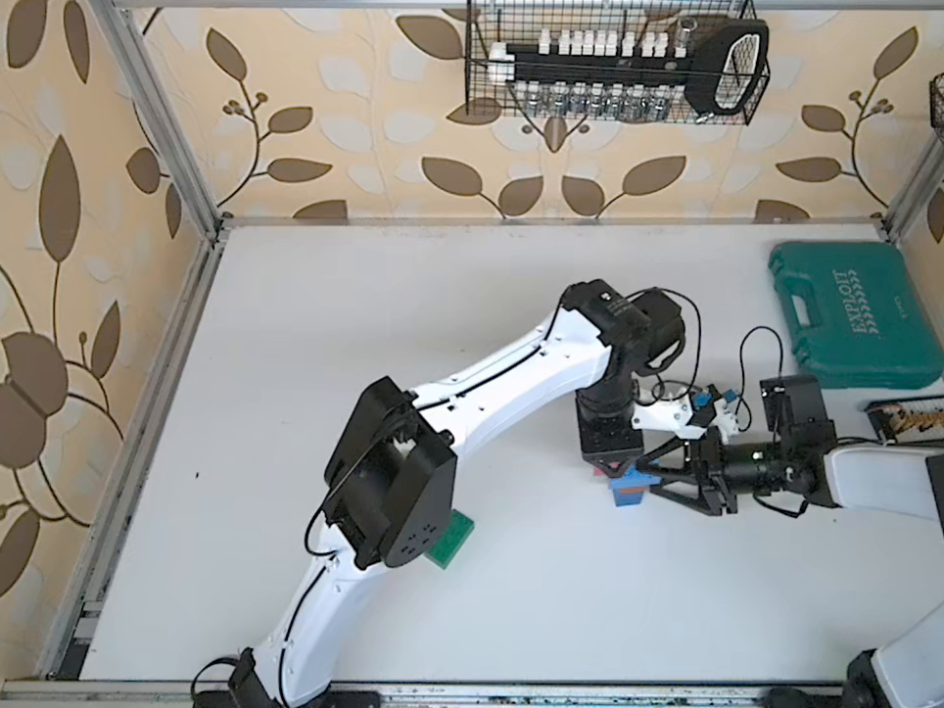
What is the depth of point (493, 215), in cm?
126.2
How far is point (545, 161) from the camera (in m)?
1.167
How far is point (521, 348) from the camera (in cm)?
60.5
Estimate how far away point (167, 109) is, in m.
1.089
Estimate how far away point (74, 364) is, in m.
0.911
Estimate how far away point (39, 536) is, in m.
0.841
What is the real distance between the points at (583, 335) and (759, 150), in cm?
67.2
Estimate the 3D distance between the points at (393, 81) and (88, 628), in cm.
79.9
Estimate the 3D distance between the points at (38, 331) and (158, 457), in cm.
23.7
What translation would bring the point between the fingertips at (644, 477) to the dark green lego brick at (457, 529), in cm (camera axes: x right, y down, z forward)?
-22.8, 6.4, 0.3
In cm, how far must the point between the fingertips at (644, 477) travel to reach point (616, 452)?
14.8
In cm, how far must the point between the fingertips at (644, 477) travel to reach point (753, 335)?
21.7
